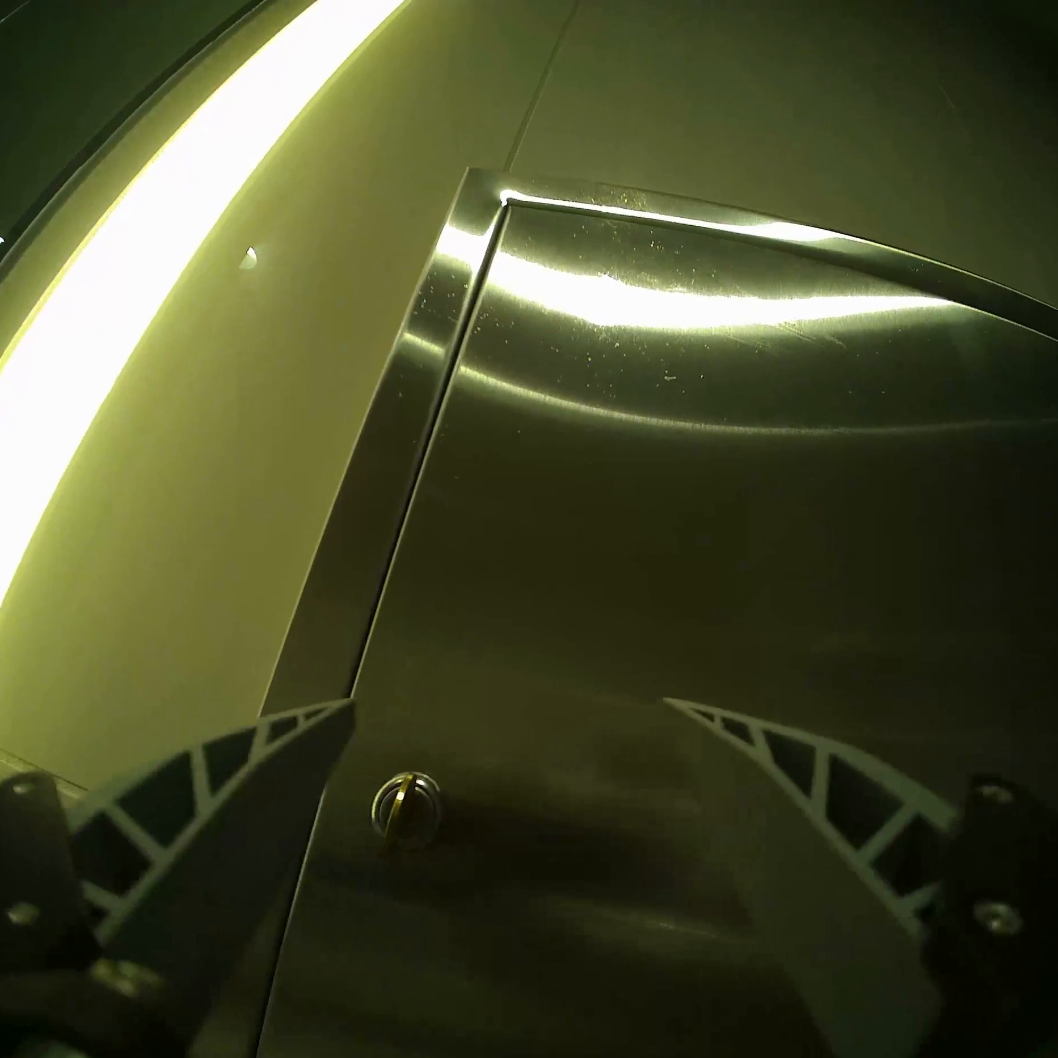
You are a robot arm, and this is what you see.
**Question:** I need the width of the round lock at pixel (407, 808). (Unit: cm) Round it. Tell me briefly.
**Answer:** roughly 2 centimeters

